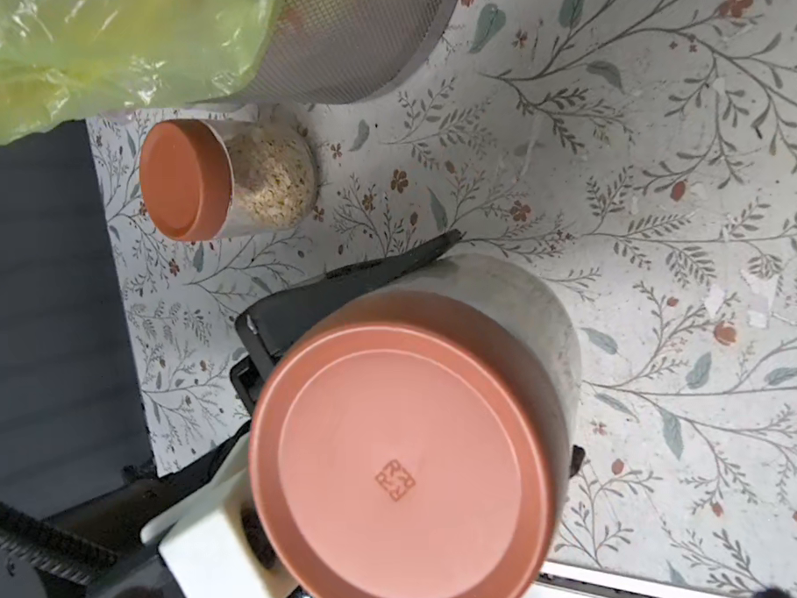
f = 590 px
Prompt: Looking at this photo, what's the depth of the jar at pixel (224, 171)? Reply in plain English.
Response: Roughly 42.0cm.

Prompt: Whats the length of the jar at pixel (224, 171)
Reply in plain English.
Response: 12.7cm or so.

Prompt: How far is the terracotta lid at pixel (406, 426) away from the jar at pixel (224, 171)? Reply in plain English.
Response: That's roughly 33.5cm.

